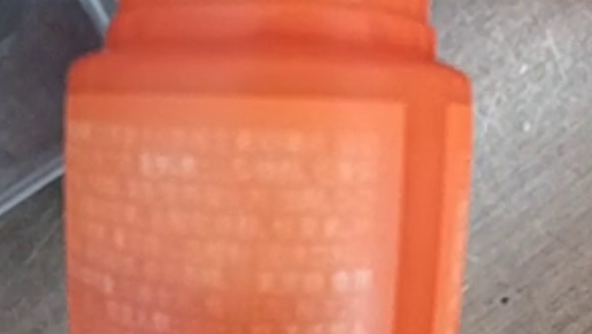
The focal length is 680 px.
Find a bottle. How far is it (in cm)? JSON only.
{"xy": [271, 126], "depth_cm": 6.4}
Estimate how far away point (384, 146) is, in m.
0.066
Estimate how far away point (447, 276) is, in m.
0.073
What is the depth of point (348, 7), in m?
0.071
